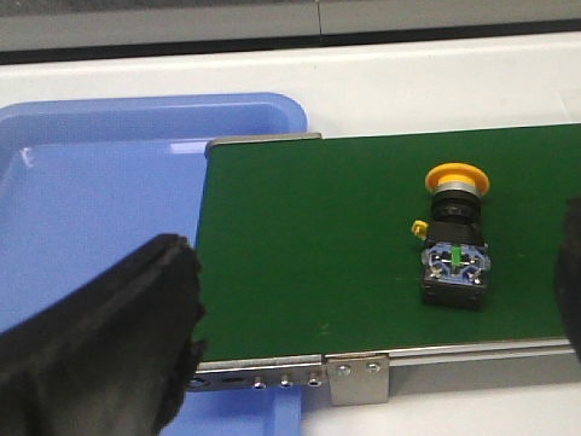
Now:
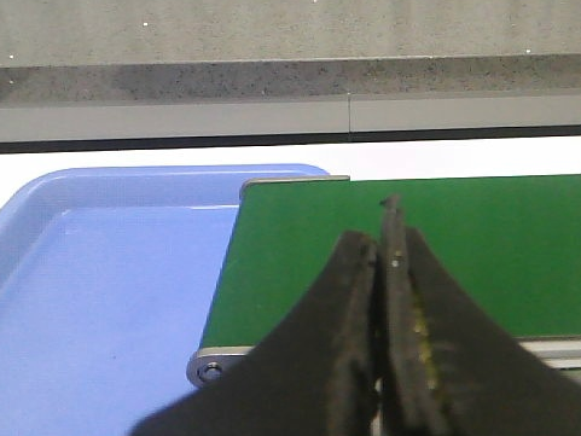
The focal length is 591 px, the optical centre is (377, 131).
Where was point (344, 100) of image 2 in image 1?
[312, 6]
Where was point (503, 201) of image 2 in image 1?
[480, 162]
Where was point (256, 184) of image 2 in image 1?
[222, 145]
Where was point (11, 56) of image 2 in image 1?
out of view
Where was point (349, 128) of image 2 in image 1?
[320, 31]
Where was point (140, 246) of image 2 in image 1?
[108, 193]
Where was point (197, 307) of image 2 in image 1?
hidden
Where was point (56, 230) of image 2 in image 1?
[16, 173]
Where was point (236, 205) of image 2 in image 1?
[203, 138]
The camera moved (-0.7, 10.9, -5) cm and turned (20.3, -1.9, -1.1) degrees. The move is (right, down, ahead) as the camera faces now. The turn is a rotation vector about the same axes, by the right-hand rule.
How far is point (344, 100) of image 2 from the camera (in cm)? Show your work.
Match in image 1: (312, 6)
Lens distortion: small
Corrected for the turn = (312, 6) rotated by (-20.3, 1.9, 1.1) degrees = (333, 217)
Disparity in y = 217 - 100 = 117 px
Pixels from centre = 217 - 131 = 86 px
Depth = (focal length * move down - pixels from centre * move ahead) / disparity = (591 * 10.9 - 86 * (-5)) / 117 = (6441.9 - (-430)) / 117 = 6871.9 / 117 = 58.7 cm
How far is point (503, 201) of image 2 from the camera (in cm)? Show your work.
Match in image 1: (480, 162)
Lens distortion: small
Corrected for the turn = (480, 162) rotated by (-20.3, 1.9, 1.1) degrees = (508, 389)
Disparity in y = 389 - 201 = 188 px
Pixels from centre = 389 - 131 = 258 px
Depth = (focal length * move down - pixels from centre * move ahead) / disparity = (591 * 10.9 - 258 * (-5)) / 188 = (6441.9 - (-1290)) / 188 = 7731.9 / 188 = 41.1 cm
